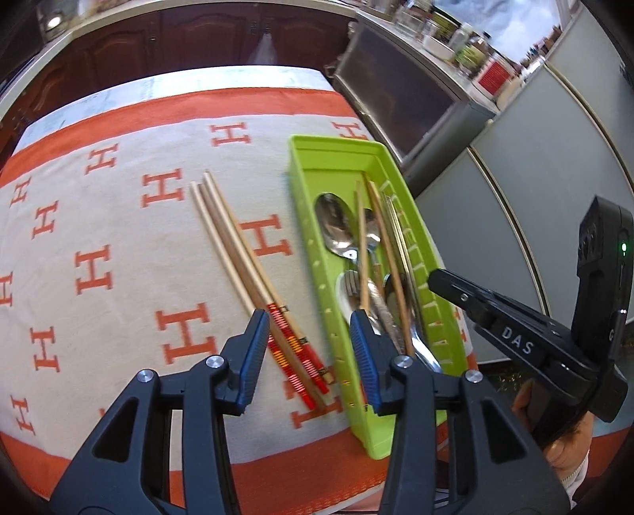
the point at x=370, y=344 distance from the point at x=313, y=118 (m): 0.326
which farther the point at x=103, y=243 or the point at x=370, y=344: point at x=103, y=243
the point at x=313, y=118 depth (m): 0.321
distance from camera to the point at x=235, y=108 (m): 0.290
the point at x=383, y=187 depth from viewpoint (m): 0.273
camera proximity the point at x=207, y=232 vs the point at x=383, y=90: point at x=207, y=232
